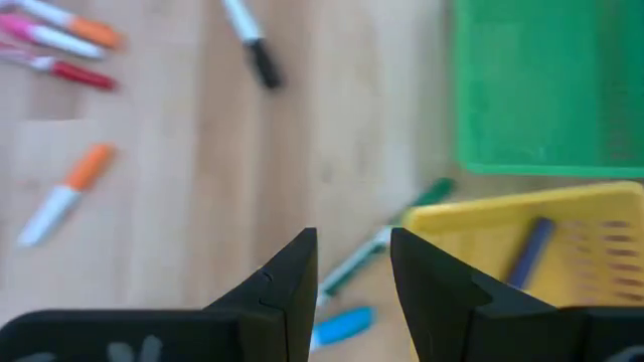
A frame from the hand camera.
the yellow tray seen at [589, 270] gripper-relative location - Right: 0.144 m / down: 0.058 m / forward: 0.061 m
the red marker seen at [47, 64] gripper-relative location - Left: 0.216 m / up: 0.053 m / forward: 0.161 m
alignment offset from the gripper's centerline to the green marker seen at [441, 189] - Right: 0.065 m / down: 0.021 m
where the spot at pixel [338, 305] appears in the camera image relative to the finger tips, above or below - Below
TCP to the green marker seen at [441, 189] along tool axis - 0.098 m
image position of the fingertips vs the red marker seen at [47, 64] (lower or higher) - Lower
